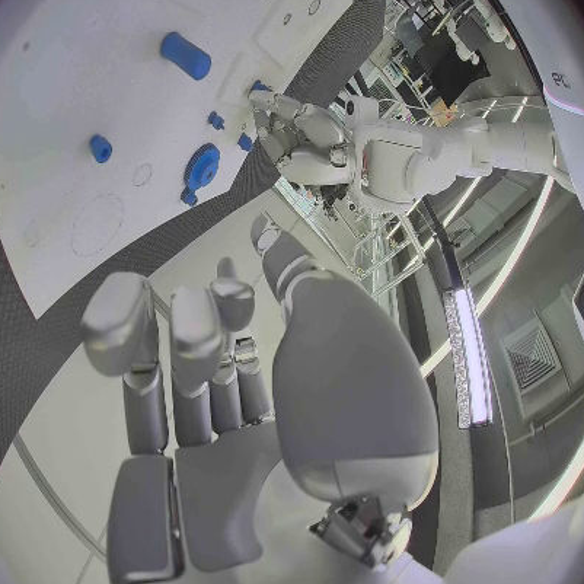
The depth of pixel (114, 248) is 7.0 inches.
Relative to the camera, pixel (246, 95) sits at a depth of 8.2 inches.
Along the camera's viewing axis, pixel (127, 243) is 7.8 inches out.
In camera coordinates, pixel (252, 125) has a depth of 11.6 inches.
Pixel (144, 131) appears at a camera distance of 4.9 inches.
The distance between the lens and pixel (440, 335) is 84.0 inches.
